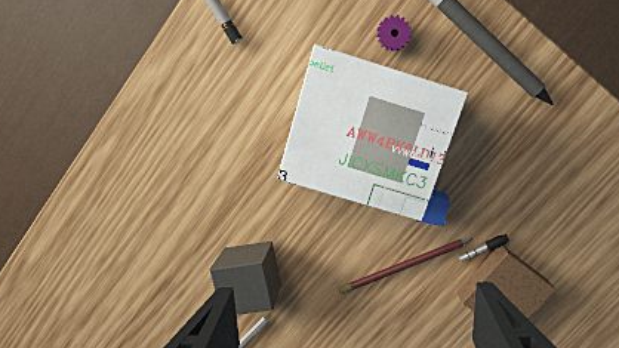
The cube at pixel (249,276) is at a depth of 16 in.
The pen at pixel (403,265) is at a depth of 17 in.
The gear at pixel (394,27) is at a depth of 14 in.
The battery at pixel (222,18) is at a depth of 15 in.
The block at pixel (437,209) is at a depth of 15 in.
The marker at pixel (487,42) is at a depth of 14 in.
